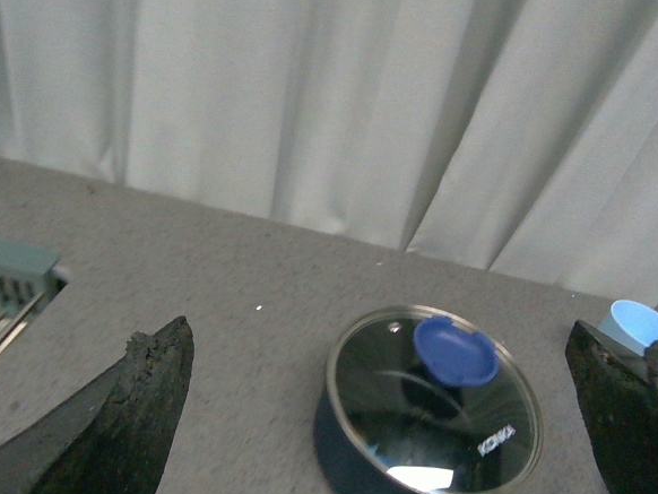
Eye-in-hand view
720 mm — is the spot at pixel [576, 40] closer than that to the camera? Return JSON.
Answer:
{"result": true}
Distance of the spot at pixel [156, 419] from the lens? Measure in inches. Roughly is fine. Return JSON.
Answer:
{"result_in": 3}
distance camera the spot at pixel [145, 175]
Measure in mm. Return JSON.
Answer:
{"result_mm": 617}
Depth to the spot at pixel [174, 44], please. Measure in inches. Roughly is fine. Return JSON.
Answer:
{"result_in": 20}
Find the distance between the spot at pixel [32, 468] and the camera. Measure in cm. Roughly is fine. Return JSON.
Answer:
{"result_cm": 6}
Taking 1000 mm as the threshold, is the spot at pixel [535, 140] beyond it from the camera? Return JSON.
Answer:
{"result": false}
